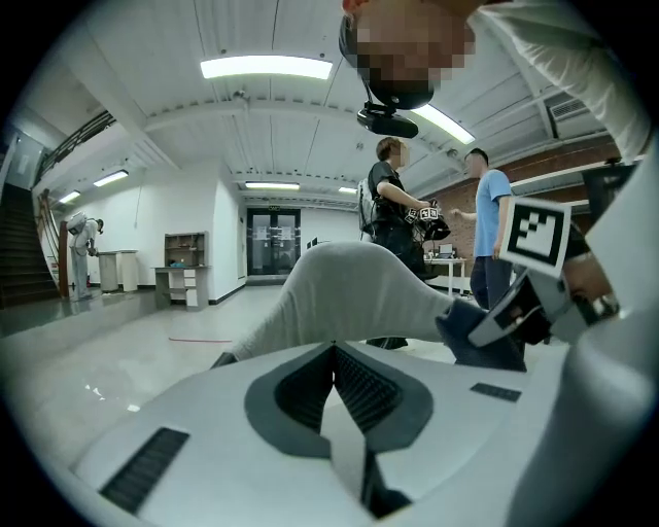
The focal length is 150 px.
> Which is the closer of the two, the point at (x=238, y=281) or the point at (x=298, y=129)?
The point at (x=298, y=129).
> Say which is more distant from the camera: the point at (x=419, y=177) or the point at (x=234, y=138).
The point at (x=419, y=177).
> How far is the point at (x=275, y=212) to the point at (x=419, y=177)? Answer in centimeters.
Around 421cm.
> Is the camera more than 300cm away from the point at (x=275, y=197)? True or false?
True.
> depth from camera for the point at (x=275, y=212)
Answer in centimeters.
Around 456cm.
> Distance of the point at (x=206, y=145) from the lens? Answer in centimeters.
Around 190cm.
